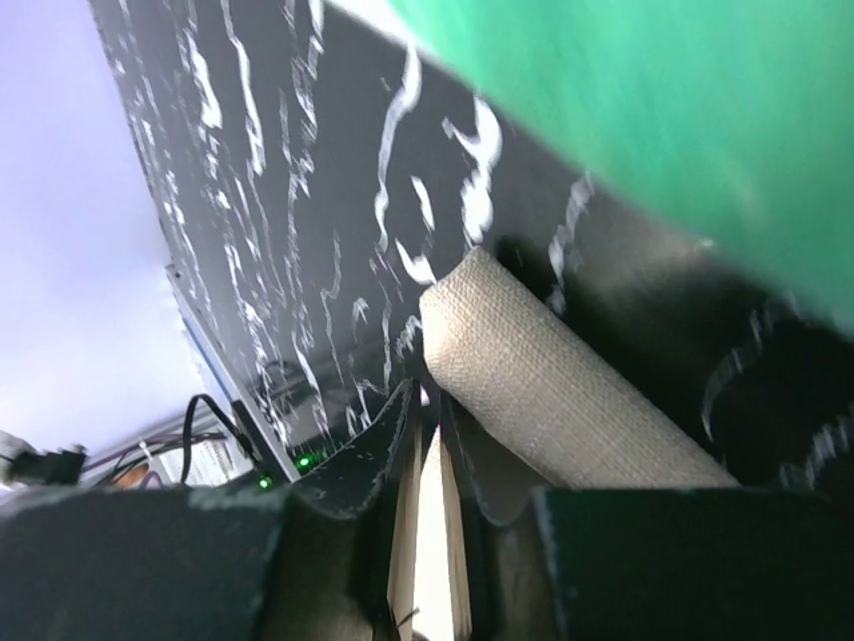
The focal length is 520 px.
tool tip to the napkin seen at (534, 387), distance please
5.4 centimeters from the fingertips.
